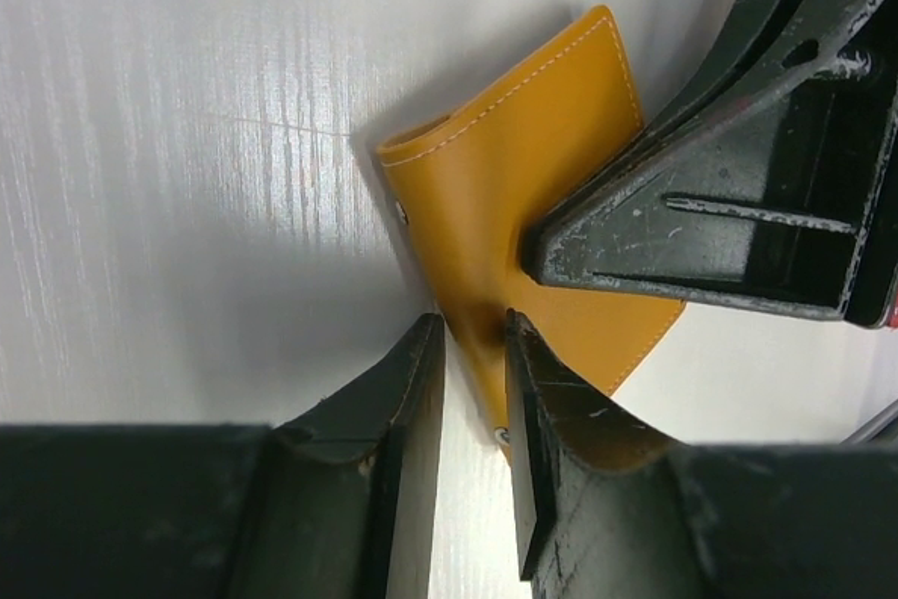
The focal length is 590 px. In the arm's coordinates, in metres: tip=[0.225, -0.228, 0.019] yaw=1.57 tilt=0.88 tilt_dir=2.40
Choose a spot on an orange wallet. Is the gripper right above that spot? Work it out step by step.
Orange wallet: pixel (476, 174)
Where the gripper would land: (472, 328)
Gap right in the picture: about -0.001 m
Gap up in the picture: about 0.039 m
Picture right, in the arm's axes = (cos(yaw), sin(yaw)) = (cos(1.57), sin(1.57)) = (0.001, 1.000)
Picture up, in the arm's axes = (-sin(yaw), cos(yaw)) = (-1.000, 0.001)
Move = gap right * picture right + gap up * picture up = -0.001 * (0.001, 1.000) + 0.039 * (-1.000, 0.001) = (-0.039, -0.001) m
New position = tip + move = (0.225, -0.228) + (-0.039, -0.001) = (0.186, -0.229) m
Length of the move = sqrt((-0.039)^2 + (-0.001)^2) = 0.039 m
Lined up (within 0.02 m)? 0.039 >= 0.02, so no
